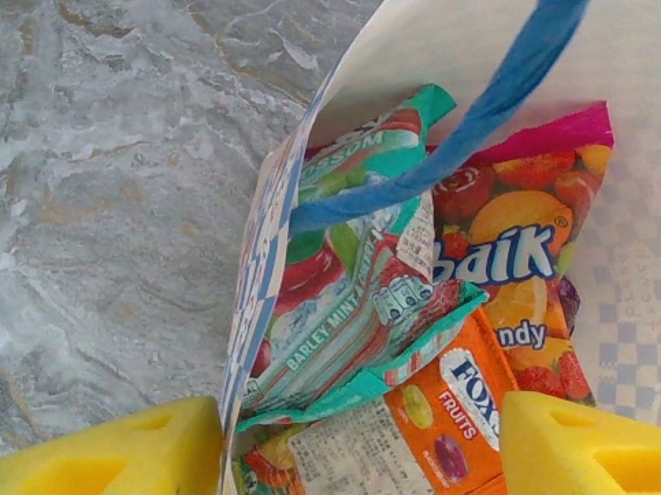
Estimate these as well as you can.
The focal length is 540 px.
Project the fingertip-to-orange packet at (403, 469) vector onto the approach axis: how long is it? 0.087 m more.
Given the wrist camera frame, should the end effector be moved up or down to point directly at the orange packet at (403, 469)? Should be down.
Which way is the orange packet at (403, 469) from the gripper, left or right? The orange packet at (403, 469)? right.
